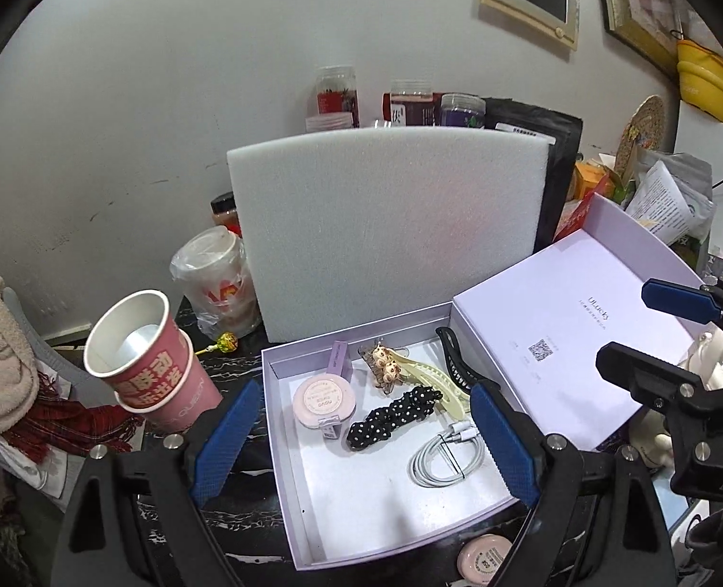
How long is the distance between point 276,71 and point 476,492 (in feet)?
1.908

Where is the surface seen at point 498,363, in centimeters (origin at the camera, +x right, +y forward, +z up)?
(13.0, 25.1, -6.6)

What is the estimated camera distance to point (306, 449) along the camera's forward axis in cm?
25.8

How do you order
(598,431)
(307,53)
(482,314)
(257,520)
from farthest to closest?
(307,53), (482,314), (257,520), (598,431)

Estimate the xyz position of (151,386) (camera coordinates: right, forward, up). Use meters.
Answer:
(-0.144, 0.156, -0.063)

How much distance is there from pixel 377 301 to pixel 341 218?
10.6 centimetres

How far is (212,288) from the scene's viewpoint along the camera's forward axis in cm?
32.1

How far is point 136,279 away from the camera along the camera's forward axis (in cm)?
50.7

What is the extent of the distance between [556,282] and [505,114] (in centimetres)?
21.5

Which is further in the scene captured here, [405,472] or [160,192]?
[160,192]

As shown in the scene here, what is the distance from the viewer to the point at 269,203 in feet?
0.913

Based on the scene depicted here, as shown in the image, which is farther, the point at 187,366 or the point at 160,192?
the point at 160,192

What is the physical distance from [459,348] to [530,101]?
48.5 centimetres

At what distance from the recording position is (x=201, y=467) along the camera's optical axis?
0.061 metres

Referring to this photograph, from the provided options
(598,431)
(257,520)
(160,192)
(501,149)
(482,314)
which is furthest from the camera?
(160,192)

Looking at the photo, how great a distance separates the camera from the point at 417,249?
305 millimetres

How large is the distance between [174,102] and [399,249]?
428 millimetres

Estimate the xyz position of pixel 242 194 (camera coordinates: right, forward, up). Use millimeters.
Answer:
(-123, 273, 103)

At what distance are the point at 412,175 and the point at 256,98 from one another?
0.296m

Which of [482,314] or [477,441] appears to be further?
[482,314]

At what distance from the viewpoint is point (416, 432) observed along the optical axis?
0.866 feet

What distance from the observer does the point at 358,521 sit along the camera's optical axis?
0.661 feet

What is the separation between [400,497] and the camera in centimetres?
21.6
